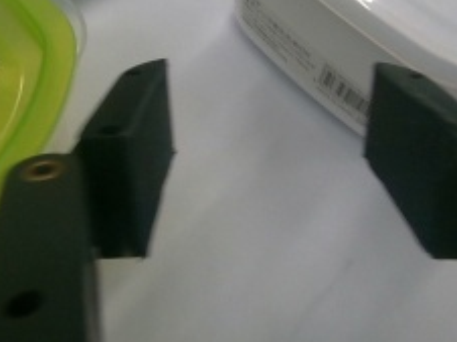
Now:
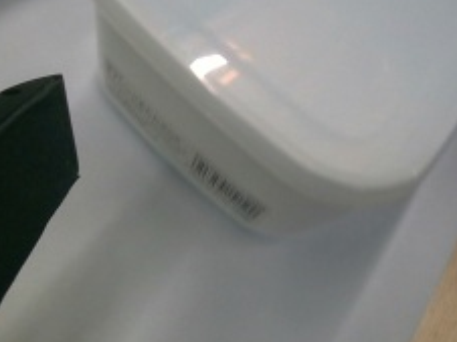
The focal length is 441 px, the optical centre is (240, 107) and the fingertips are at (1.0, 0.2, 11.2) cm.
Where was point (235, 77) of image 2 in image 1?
out of view
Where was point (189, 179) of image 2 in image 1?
[312, 94]
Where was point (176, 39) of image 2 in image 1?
out of view
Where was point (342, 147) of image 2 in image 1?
out of view
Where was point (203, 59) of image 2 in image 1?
out of view
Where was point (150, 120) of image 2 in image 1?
[283, 40]
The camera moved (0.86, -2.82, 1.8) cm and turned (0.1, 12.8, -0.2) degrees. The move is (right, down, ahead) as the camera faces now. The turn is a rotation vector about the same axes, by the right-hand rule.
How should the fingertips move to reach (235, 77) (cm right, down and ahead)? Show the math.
Same point in image 1: out of view, so can't triangulate
Estimated depth ≈ 10.6 cm
Right of the camera = (x - centre x) · depth / focal length = (235 - 240) · 10.6 / 441 = -0.1 cm
Down from the camera = (y - centre y) · depth / focal length = (77 - 107) · 10.6 / 441 = -0.7 cm
From the fingertips = (right, down, depth) - fingertips = (-0.1, -0.7, 10.6) - (1.0, 0.2, 11.2) = (-1.1, -0.9, -0.6) cm
Would the fingertips close on that exact spot? maybe
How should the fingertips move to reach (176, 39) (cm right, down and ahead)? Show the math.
Same point in image 1: out of view, so can't triangulate
Estimated depth ≈ 10.7 cm
Right of the camera = (x - centre x) · depth / focal length = (176 - 240) · 10.7 / 441 = -1.6 cm
Down from the camera = (y - centre y) · depth / focal length = (39 - 107) · 10.7 / 441 = -1.6 cm
From the fingertips = (right, down, depth) - fingertips = (-1.6, -1.6, 10.7) - (1.0, 0.2, 11.2) = (-2.6, -1.8, -0.5) cm
Would the fingertips close on that exact spot? no
